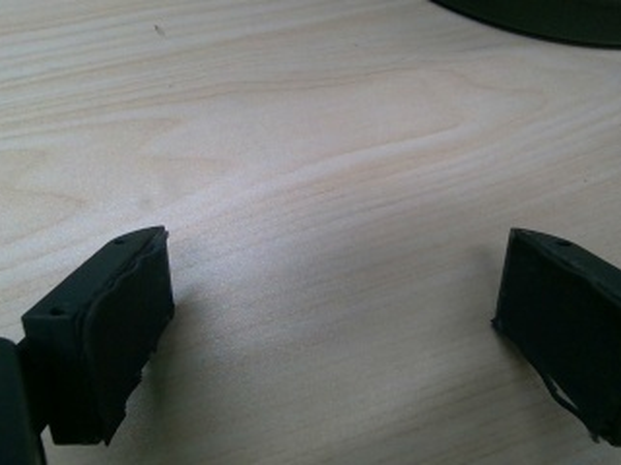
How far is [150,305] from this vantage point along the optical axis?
83 mm

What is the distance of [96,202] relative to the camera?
122 mm

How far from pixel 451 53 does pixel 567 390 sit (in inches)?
4.91

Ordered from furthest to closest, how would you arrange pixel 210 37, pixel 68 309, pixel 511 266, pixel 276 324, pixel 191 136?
pixel 210 37, pixel 191 136, pixel 276 324, pixel 511 266, pixel 68 309

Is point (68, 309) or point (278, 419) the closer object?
point (68, 309)

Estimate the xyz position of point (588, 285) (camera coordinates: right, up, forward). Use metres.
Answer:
(0.043, -0.008, 0.065)

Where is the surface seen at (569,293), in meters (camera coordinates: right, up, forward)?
(0.042, -0.010, 0.069)

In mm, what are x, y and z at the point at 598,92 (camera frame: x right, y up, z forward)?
(99, 48, 146)

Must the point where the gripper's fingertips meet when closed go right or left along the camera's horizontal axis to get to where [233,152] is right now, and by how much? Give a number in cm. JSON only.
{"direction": "left", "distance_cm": 3.1}

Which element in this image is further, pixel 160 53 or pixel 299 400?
pixel 160 53

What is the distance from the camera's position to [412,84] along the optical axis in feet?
0.482

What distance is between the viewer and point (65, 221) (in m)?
0.119

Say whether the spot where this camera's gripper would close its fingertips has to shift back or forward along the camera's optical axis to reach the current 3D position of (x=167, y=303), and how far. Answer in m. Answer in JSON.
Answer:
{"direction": "back", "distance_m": 0.021}

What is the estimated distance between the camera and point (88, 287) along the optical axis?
0.230 feet

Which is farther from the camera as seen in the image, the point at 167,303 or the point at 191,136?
the point at 191,136

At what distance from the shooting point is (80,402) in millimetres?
65

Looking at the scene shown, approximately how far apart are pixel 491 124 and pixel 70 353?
0.437 feet

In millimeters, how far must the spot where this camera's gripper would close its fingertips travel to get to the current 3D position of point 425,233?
27

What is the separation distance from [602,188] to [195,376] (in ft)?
0.418

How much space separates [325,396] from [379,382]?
13mm

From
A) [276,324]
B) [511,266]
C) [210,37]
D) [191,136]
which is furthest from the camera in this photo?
[210,37]

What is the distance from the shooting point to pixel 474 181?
5.04 inches

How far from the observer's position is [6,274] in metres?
0.111

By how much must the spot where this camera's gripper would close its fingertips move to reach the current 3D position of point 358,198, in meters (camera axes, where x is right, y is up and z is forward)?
(0.007, 0.018, 0.011)

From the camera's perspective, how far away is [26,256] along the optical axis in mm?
114

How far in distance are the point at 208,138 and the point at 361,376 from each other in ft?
0.281

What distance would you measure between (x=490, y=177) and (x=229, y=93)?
8.9 cm
